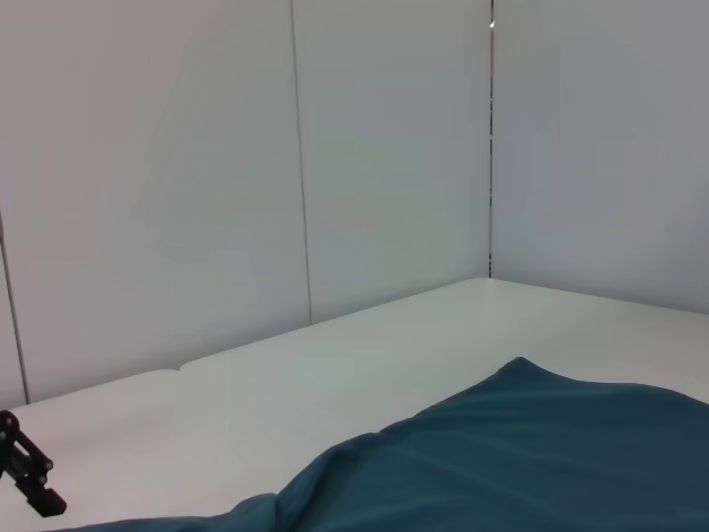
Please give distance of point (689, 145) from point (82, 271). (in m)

roughly 0.768 m

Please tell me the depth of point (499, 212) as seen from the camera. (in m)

I'd estimate 1.176 m.

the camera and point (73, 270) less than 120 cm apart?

Yes.

